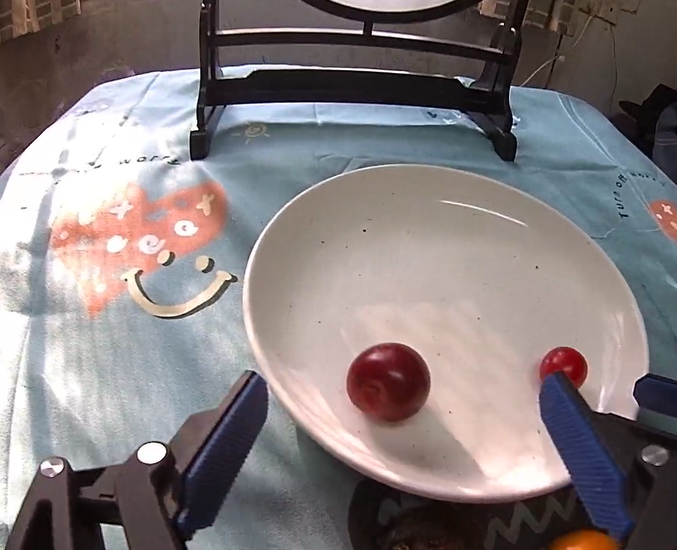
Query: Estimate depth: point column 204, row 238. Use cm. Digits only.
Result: 28.1
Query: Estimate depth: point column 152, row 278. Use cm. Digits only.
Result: 24.8
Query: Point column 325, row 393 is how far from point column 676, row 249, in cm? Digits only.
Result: 38.5
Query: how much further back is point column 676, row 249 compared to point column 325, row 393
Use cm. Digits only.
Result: 10.3
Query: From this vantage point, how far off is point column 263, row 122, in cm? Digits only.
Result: 41.2
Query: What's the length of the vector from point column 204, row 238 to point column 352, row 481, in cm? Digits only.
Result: 19.7
